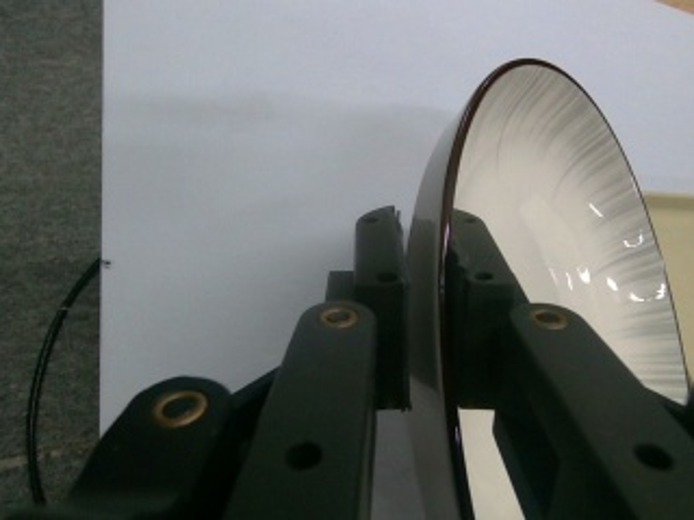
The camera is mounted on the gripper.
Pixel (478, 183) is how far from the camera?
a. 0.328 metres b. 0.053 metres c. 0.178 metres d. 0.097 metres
c

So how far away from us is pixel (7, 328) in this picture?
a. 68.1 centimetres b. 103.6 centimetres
a

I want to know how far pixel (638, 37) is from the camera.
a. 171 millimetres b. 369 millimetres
b

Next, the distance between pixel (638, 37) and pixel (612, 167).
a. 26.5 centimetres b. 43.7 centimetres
a

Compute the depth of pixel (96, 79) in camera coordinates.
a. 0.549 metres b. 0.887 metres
b

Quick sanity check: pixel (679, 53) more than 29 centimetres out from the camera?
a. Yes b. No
a

